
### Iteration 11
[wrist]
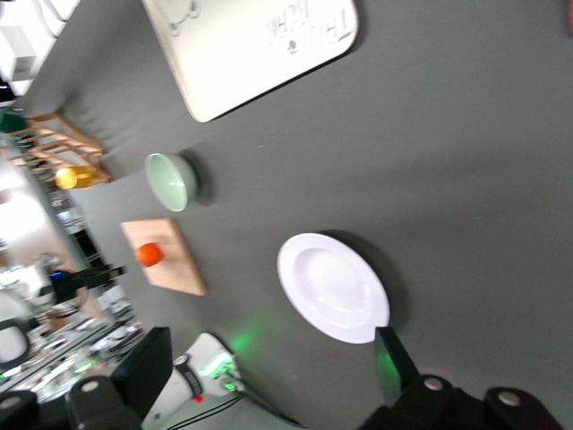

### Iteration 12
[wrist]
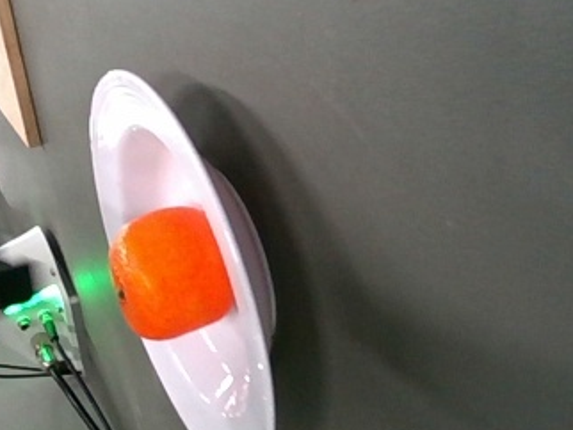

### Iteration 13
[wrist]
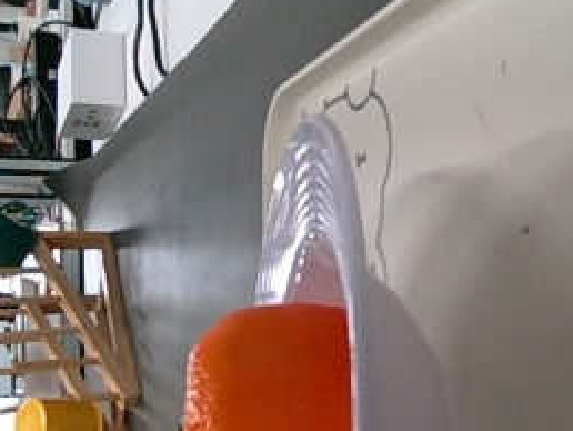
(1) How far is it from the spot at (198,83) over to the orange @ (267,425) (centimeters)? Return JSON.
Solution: {"estimate_cm": 46.1}
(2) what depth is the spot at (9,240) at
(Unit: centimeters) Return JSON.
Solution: {"estimate_cm": 110.8}
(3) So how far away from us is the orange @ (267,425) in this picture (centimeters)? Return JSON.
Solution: {"estimate_cm": 20.5}
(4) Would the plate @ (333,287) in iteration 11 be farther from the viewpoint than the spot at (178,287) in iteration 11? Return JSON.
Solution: {"estimate": false}
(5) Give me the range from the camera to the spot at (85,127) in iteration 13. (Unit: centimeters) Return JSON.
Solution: {"estimate_cm": 115.8}
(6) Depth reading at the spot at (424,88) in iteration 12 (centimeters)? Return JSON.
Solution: {"estimate_cm": 19.7}
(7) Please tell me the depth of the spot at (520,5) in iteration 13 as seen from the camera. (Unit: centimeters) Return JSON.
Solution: {"estimate_cm": 23.1}
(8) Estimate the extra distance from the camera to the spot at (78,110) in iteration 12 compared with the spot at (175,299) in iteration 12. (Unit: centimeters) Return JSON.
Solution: {"estimate_cm": 24.9}
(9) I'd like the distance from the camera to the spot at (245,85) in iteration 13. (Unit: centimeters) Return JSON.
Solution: {"estimate_cm": 51.8}
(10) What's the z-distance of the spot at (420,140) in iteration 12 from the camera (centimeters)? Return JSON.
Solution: {"estimate_cm": 20.4}
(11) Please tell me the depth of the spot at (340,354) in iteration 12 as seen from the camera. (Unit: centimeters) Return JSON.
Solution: {"estimate_cm": 28.4}
